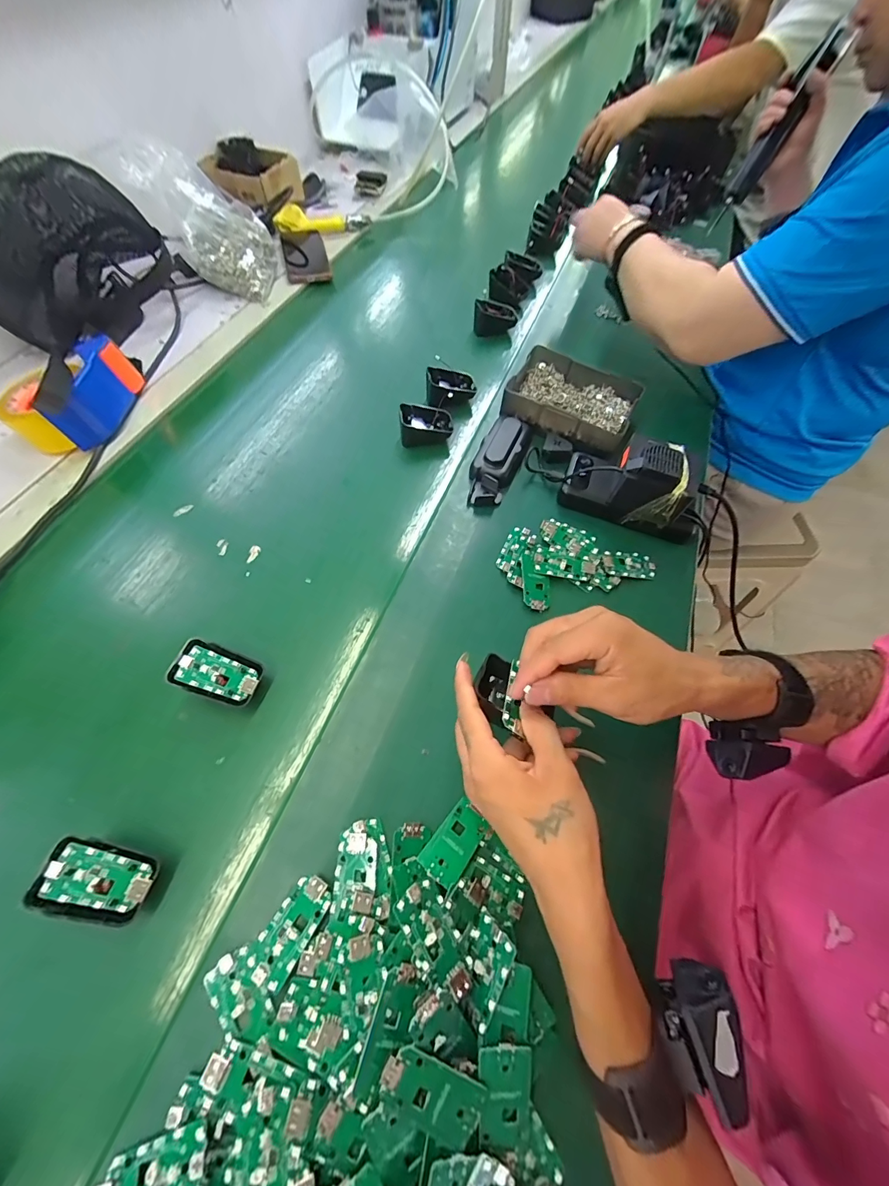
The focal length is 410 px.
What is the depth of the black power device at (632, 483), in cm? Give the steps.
Opposite edges: (570, 460), (699, 501)
Real span ≈ 15.0 cm
Apparent span = √((699 - 570)² + (501 - 460)²) = 135 px
Depth = focal length · real span / apparent span = 410 · 15.0 / 135 = 45.6 cm
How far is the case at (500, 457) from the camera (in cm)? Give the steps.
Opposite edges: (518, 419), (474, 508)
Real span ≈ 12.2 cm
Apparent span = √((518 - 474)² + (508 - 419)²) = 99 px
Depth = focal length · real span / apparent span = 410 · 12.2 / 99 = 50.5 cm
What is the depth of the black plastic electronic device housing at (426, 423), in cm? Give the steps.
Opposite edges: (399, 426), (453, 426)
Real span ≈ 6.9 cm
Apparent span = 453 - 399 = 54 px
Depth = focal length · real span / apparent span = 410 · 6.9 / 54 = 52.4 cm
